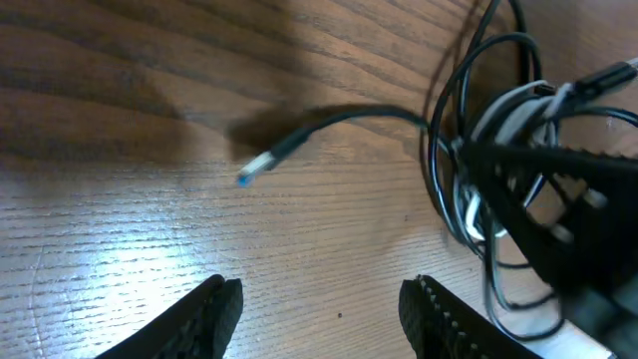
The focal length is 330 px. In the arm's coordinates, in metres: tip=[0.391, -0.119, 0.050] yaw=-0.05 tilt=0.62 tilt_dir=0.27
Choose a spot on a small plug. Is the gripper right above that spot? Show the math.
Small plug: at (257, 167)
Going straight down, the gripper lands at: (243, 226)
Gap right in the picture ~ 0.008 m
Gap up in the picture ~ 0.026 m
Picture right, in the arm's axes = (cos(yaw), sin(yaw)) = (cos(-0.05), sin(-0.05)) = (0.999, -0.050)
Picture up, in the arm's axes = (-sin(yaw), cos(yaw)) = (0.050, 0.999)
Move = gap right * picture right + gap up * picture up = 0.008 * (0.999, -0.050) + 0.026 * (0.050, 0.999) = (0.009, 0.026) m
New position = tip + move = (0.391, -0.119) + (0.009, 0.026) = (0.400, -0.093) m
Distance to move = sqrt(0.009**2 + 0.026**2) = 0.028 m
Lined up (within 0.02 m)? 0.028 >= 0.02, so no
